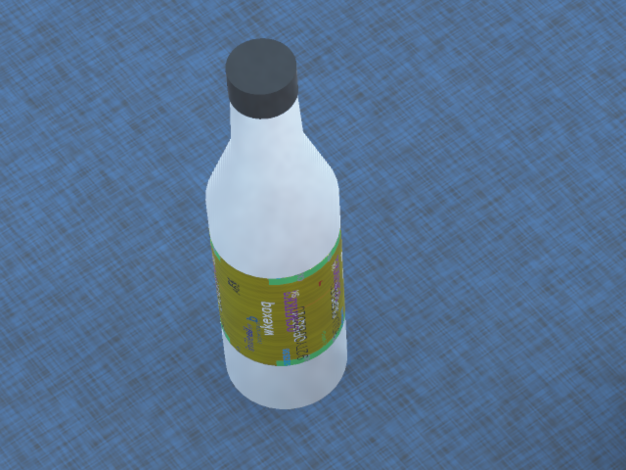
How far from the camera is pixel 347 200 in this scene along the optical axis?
134.6 cm

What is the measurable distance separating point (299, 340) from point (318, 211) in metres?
0.09

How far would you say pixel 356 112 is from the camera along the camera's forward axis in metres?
1.38

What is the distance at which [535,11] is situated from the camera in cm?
141.2

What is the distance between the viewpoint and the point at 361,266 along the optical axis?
4.340 feet

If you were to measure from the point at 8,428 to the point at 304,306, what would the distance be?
0.563 ft

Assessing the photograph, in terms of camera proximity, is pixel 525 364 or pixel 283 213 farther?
pixel 525 364

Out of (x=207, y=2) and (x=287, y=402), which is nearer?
(x=287, y=402)

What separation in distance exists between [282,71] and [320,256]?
113 mm

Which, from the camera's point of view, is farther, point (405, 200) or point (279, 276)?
point (405, 200)

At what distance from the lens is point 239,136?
1.13 metres

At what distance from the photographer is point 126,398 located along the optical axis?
1.28 meters

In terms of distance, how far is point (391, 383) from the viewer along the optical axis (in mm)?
1284

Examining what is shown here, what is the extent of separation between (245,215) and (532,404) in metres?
0.20

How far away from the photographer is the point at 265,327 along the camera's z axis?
121.8 centimetres

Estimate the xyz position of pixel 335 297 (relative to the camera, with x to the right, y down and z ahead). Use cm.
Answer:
(1.1, 2.9, 122.5)

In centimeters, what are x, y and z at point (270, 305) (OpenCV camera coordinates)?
(-1.9, 3.2, 120.1)
